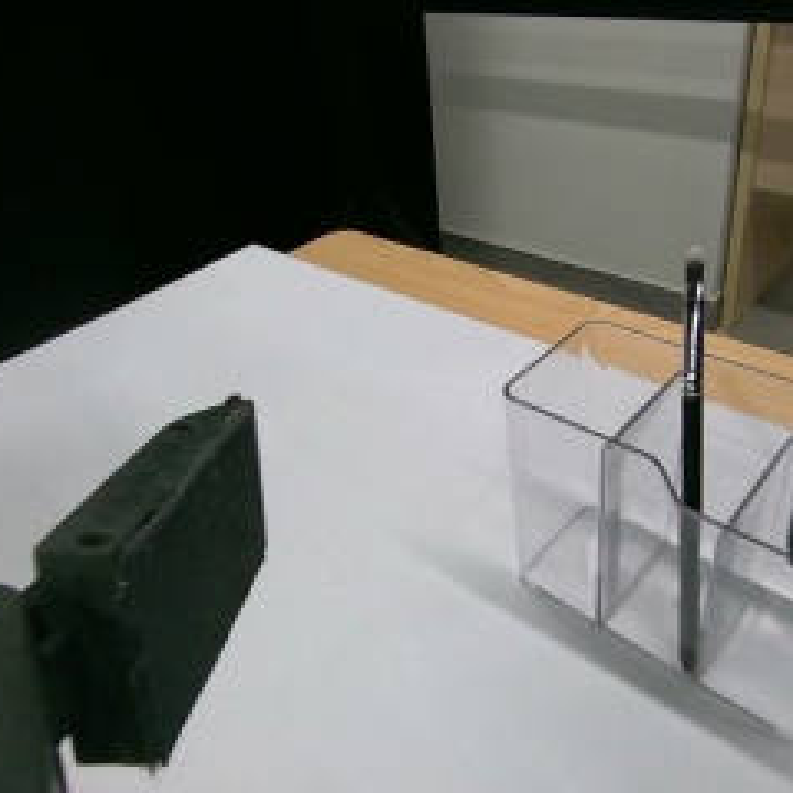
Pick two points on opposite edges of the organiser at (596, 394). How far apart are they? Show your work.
True size ≈ 11.4 cm
Edges: (618, 638), (768, 378)
Size in pixels = sqrt((768 - 618)^2 + (638 - 378)^2) = 300 px
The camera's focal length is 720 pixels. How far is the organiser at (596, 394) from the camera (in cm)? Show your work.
Distance from the camera = focal length * true size / size in pixels = 720 * 11.4 / 300 = 27.4 cm
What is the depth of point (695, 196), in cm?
144.4
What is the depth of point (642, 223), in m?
1.553
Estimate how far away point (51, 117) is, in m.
1.100
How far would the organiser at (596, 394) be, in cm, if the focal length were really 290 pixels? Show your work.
Distance from the camera = focal length * true size / size in pixels = 290 * 11.4 / 300 = 11.0 cm
